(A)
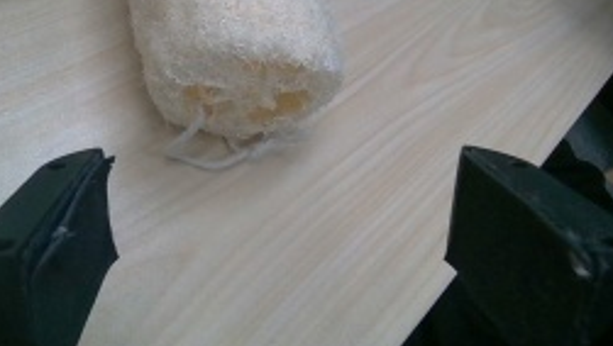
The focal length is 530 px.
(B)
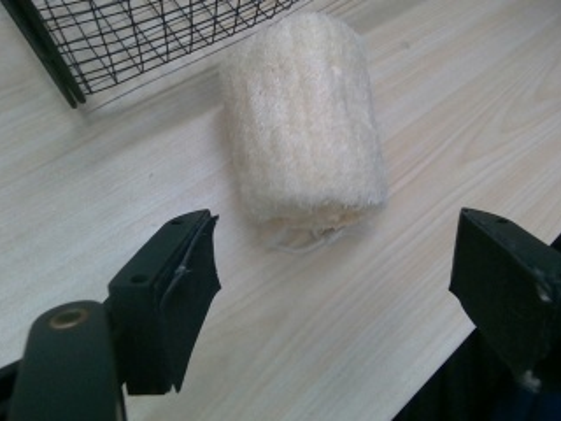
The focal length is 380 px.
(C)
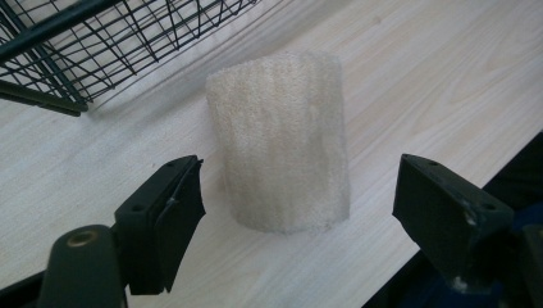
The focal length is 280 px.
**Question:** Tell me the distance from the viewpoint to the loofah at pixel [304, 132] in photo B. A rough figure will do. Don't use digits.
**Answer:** Fourteen centimetres.

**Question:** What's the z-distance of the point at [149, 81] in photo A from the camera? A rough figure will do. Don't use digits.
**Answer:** Fifteen centimetres.

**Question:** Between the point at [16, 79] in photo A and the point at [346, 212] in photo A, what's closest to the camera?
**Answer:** The point at [16, 79] in photo A.

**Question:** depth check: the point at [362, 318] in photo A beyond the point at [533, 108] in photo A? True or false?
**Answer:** False.

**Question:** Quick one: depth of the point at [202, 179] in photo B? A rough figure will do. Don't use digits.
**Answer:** Nineteen centimetres.

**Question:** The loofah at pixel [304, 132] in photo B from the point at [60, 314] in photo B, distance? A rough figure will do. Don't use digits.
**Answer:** Ten centimetres.

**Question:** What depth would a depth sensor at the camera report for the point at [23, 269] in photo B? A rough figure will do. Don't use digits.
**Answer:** Sixteen centimetres.

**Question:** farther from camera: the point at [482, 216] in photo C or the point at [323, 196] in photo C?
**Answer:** The point at [323, 196] in photo C.

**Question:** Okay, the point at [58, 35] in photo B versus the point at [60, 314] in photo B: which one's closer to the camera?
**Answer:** The point at [60, 314] in photo B.

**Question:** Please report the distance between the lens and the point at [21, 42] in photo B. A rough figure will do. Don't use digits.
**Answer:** Nineteen centimetres.

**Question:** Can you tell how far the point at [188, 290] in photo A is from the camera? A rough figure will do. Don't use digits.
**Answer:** Sixteen centimetres.

